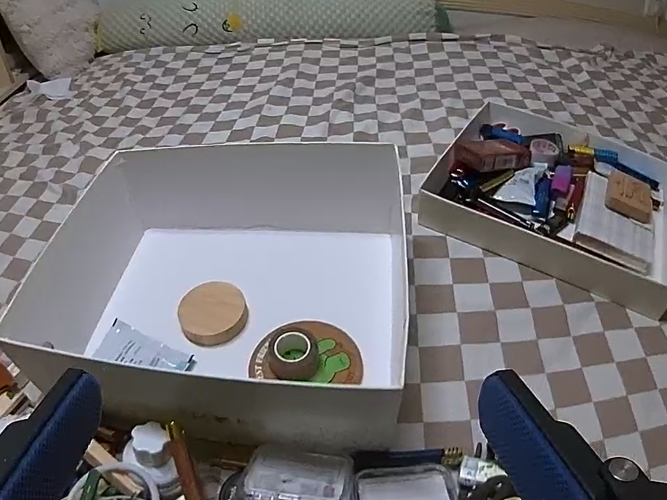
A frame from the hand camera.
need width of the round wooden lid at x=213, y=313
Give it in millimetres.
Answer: 66mm
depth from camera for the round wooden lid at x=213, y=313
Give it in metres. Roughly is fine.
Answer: 0.42m
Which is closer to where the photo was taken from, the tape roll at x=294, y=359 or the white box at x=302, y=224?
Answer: the tape roll
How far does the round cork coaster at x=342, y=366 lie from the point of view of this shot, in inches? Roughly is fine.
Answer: 14in
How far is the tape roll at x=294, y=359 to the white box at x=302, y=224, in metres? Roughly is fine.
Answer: 0.18m
